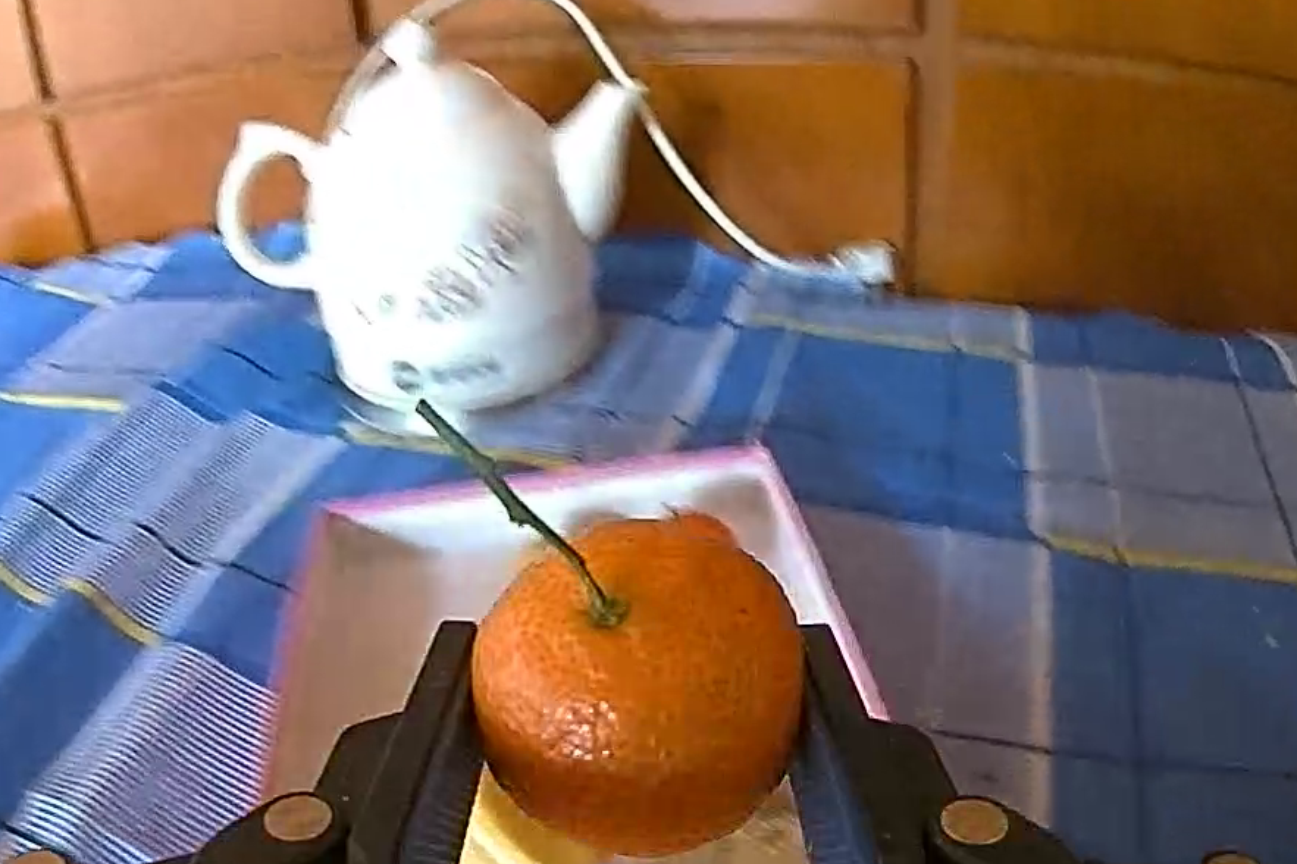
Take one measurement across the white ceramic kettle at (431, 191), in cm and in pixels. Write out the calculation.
Real span ≈ 18.0 cm
Endpoints: (367, 402), (470, 64)
Apparent span = √((470 - 367)² + (402 - 64)²) = 353 px
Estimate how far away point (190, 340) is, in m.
0.564
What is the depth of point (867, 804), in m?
0.076
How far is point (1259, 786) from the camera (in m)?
0.235
